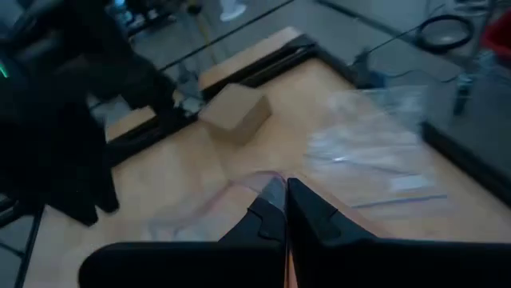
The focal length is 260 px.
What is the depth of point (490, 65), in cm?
101.7
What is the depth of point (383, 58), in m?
1.632
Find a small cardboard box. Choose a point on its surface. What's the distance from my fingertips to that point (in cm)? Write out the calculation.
Where the fingertips would meet: at (283, 189), depth ≈ 10.9 cm
Small cardboard box: at (235, 114), depth ≈ 49.3 cm
Forward = object depth - fingertip depth = 49.3 - 10.9 = 38.4 cm
Right of the fingertips ≈ -5.4 cm
Down from the fingertips ≈ -7.5 cm
Straight-line distance = sqrt(forward^2 + right^2 + down^2) = sqrt(38.4^2 + (-5.4)^2 + (-7.5)^2) = 39.5 cm
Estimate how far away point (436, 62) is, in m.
1.468
